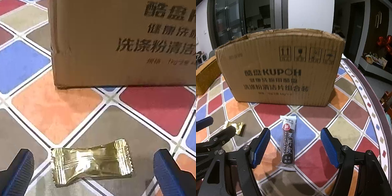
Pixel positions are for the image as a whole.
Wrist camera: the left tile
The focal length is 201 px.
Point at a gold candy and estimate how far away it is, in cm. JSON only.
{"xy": [91, 165], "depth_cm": 14.2}
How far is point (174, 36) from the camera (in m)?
0.149
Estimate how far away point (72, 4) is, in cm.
12.1
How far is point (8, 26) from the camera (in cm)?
26.0
